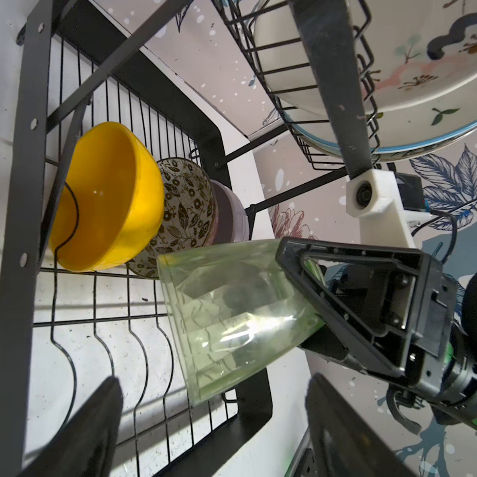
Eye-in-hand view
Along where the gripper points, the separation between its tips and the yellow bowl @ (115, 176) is 16.6 centimetres.
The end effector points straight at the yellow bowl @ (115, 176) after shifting 8.1 centimetres left and 2.5 centimetres up.
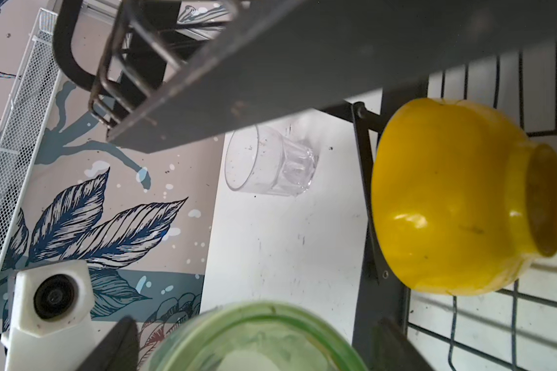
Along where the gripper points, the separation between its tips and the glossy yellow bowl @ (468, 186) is 6.6 centimetres.
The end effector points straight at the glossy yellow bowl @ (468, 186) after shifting 10.0 centimetres right and 0.2 centimetres up.
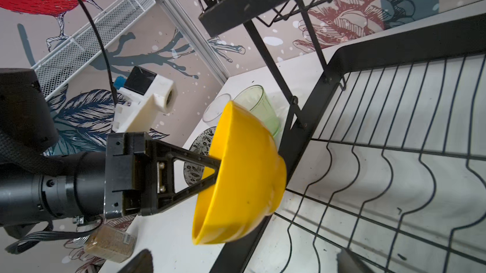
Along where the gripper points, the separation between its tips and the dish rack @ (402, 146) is 13.9 centimetres.
